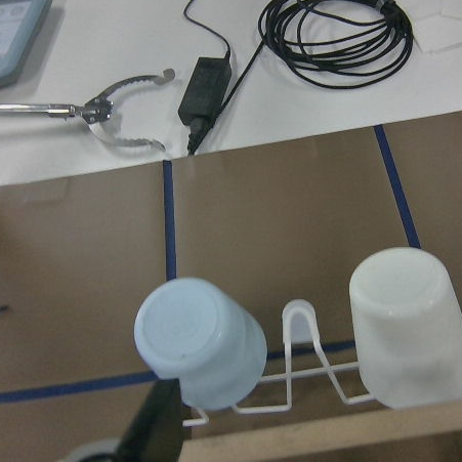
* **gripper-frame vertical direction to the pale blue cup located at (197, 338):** down
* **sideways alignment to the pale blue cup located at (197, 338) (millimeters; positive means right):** -64
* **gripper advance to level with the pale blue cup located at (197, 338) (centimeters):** 10.9
